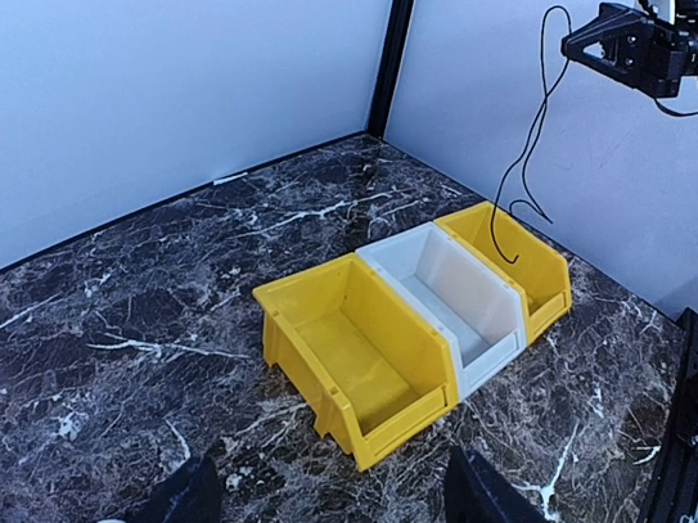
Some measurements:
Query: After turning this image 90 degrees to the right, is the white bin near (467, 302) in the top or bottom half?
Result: bottom
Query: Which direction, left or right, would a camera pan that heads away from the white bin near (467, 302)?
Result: left
